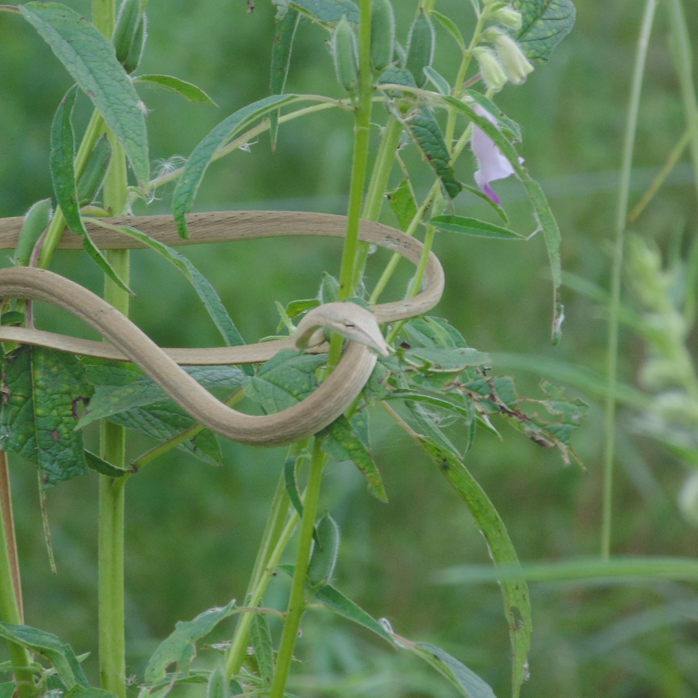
The pale pink flower at <489, 157> — depth? Give it in cm. Return JSON. Answer: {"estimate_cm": 42.1}
Give me the depth of the spot at pixel <78, 387>. Give it in cm. Return JSON. Answer: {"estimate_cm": 43.0}
How far off is the narrow lance-shaped leaf at <534, 199> from whoever took this picture? Give it in cm. Return JSON. Answer: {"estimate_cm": 38.9}
The spot at pixel <99, 372> — depth? Give it in cm. Return JSON. Answer: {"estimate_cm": 43.6}
In this image, is the spot at pixel <67, 365> over 50 cm away from the camera? Return JSON. Answer: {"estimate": false}
Give me the depth of the spot at pixel <3, 353>. Give it in cm. Return JSON. Answer: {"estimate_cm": 43.0}
